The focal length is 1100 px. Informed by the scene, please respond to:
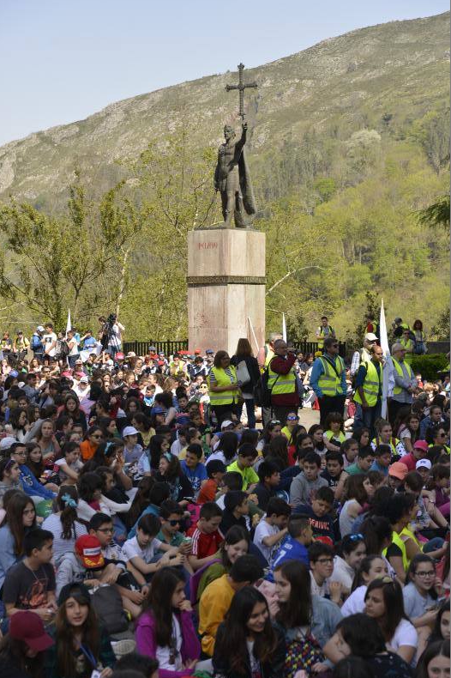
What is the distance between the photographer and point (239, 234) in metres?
21.8

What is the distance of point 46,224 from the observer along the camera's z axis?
119 ft

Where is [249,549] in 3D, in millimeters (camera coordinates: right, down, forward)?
(159, 1422, 7414)

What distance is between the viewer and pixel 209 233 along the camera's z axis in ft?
71.5

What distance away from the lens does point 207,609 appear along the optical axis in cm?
639

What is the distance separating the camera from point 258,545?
820cm

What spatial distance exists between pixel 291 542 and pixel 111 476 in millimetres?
2660

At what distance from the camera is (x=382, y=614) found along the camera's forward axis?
5.86 metres

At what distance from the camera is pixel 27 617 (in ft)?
17.8

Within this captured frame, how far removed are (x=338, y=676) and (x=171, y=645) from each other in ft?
4.71

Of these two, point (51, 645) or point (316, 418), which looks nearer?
point (51, 645)

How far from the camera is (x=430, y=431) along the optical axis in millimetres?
11749

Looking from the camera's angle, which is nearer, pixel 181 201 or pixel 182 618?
pixel 182 618

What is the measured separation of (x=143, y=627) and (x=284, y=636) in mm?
772

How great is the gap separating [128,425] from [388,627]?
750 cm

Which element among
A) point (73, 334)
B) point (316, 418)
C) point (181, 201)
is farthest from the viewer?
point (181, 201)

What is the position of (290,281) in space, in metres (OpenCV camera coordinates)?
(3.07, -2.71, 52.09)

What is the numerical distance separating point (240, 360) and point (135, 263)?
5226 cm

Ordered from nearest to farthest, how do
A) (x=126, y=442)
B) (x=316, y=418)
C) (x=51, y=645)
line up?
(x=51, y=645) → (x=126, y=442) → (x=316, y=418)

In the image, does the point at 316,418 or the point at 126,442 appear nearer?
the point at 126,442

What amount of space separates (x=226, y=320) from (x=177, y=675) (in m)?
15.6

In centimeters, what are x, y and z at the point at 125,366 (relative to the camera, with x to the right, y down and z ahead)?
(-194, 53, 2136)

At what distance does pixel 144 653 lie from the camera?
5977 millimetres
